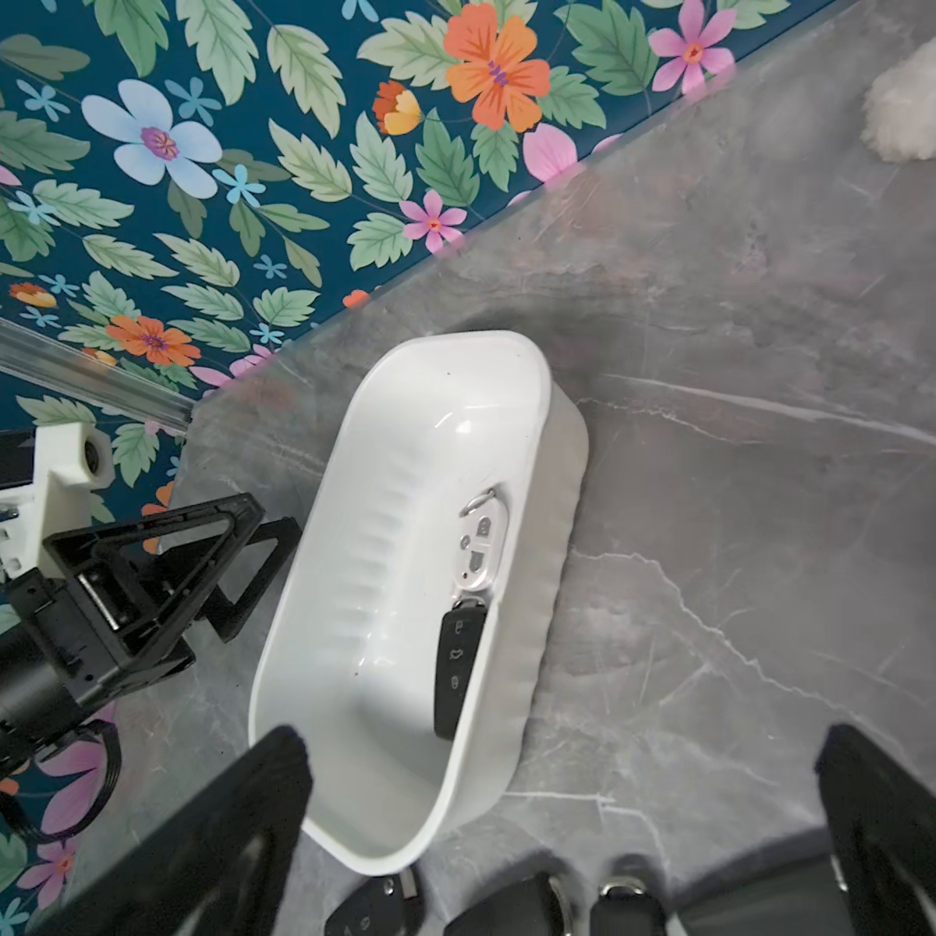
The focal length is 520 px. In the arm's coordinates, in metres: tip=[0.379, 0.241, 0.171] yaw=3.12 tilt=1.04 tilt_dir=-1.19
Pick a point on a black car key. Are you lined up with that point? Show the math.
Black car key: pixel (459, 641)
Going straight down, the gripper lands at: (762, 743)
Offset right in the image: about -0.137 m
Offset up in the image: about 0.042 m
Image right, in the arm's axes = (cos(yaw), sin(yaw)) = (cos(3.12), sin(3.12)) = (-1.000, 0.022)
Image up, in the arm's axes = (-sin(yaw), cos(yaw)) = (-0.022, -1.000)
Move = offset right * image right + offset up * image up = -0.137 * (-1.000, 0.022) + 0.042 * (-0.022, -1.000) = (0.136, -0.045) m
Goal = tip + move = (0.379, 0.241) + (0.136, -0.045) = (0.515, 0.196) m
Distance to move = sqrt(0.136^2 + (-0.045)^2) = 0.143 m
Lined up (within 0.02 m)? 0.143 >= 0.02, so no
